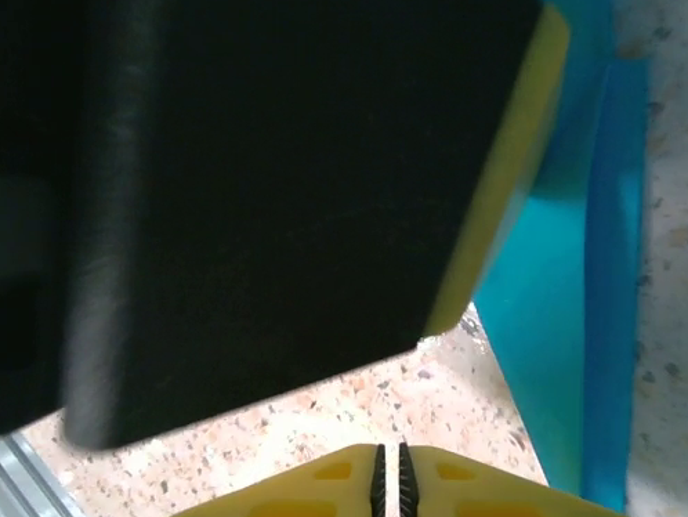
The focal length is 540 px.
distance from point (499, 419) to point (480, 483) (centimetres):
4
farther of point (499, 419) and point (480, 483):
point (499, 419)
point (366, 418) depth beyond point (582, 257) (centimetres):
4
Euclidean distance point (274, 367) to point (641, 495) (centimetres):
8
